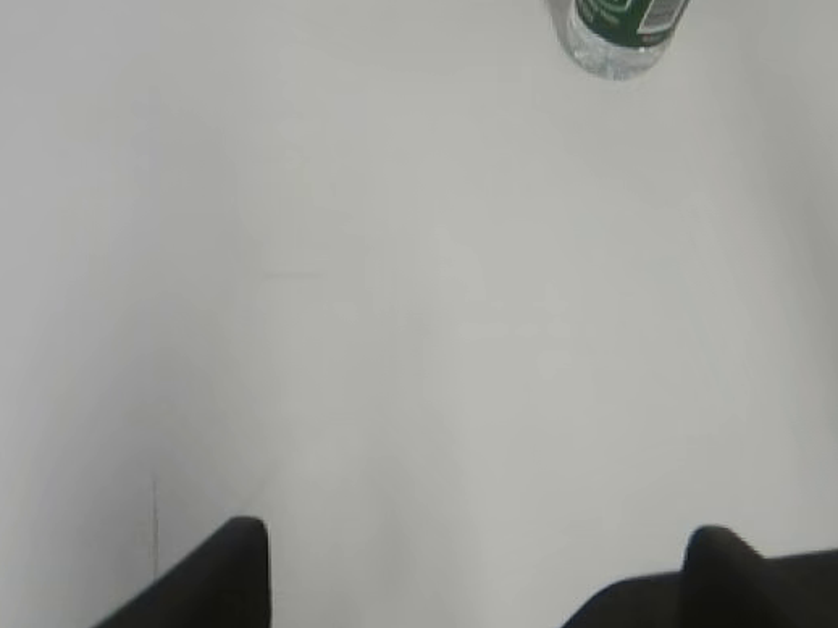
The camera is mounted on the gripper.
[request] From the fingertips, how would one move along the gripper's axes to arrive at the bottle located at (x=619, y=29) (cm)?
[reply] Right: 7 centimetres, up: 8 centimetres and forward: 35 centimetres
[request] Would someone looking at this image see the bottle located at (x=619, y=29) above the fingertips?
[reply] Yes
